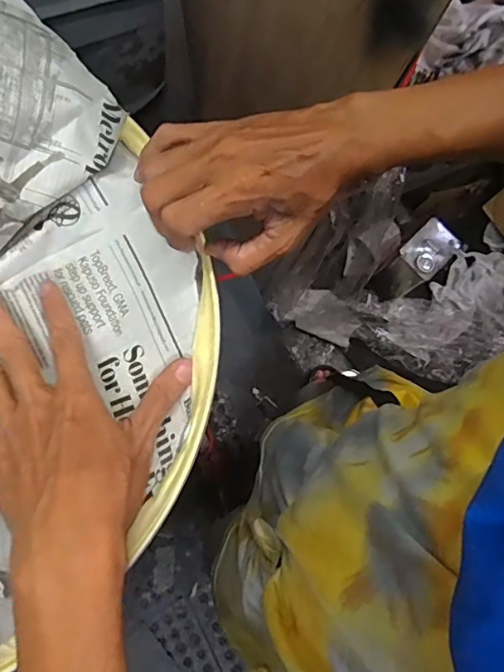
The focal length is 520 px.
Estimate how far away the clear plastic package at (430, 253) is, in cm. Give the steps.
Endpoints: (449, 230), (411, 268)
Real size ≈ 13.5 cm
Apparent size = √((449 − 411)² + (268 − 230)²) = 54 px
Distance = focal length × real size / apparent size = 520 × 13.5 / 54 = 130.0 cm
